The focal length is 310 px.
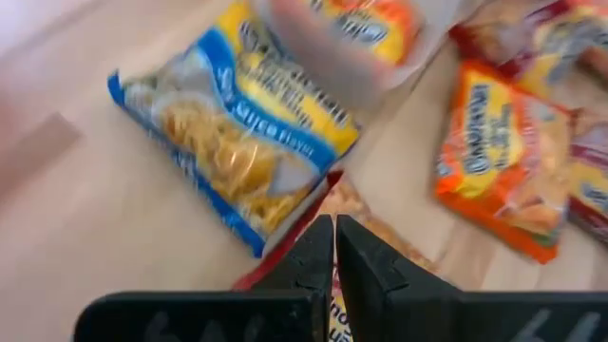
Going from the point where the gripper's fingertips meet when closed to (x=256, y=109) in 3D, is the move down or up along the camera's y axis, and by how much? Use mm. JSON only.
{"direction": "up", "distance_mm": 58}

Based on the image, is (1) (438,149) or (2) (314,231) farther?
(1) (438,149)

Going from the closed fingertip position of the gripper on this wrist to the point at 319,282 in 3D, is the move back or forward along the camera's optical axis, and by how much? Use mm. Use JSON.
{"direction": "back", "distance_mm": 49}

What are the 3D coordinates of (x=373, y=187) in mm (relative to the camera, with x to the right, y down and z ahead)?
(51, 10, 232)

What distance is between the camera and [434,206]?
0.796 feet

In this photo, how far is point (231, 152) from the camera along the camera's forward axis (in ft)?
0.58

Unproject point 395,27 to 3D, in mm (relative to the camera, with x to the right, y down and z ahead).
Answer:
(63, -104, 217)

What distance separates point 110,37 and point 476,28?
11.69 inches

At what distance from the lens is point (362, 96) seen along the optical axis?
228 mm

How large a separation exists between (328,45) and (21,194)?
0.665 feet

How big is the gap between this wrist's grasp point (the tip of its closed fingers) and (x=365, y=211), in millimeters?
91

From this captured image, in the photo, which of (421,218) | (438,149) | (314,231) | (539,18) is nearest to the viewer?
(314,231)

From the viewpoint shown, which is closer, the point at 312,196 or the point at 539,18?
the point at 312,196

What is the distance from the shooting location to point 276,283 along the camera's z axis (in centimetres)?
6.0

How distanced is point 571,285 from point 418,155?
17.1 cm

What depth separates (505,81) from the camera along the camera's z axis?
0.887 ft

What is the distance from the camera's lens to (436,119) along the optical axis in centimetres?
26.9

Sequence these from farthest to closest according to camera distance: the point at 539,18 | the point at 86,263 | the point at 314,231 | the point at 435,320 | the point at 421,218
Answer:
the point at 539,18 > the point at 421,218 > the point at 86,263 > the point at 314,231 > the point at 435,320

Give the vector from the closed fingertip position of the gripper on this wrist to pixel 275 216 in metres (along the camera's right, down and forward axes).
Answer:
(-0.028, 0.006, 0.075)

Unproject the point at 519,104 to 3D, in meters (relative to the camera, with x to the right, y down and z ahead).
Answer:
(0.181, -0.059, 0.259)

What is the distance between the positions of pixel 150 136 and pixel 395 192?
0.585 ft

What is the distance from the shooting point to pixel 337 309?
16.9 cm

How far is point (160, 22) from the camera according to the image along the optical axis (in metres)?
0.22

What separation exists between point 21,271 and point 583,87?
0.52 m

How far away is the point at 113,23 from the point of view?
0.700 ft

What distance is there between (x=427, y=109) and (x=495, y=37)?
0.299 ft
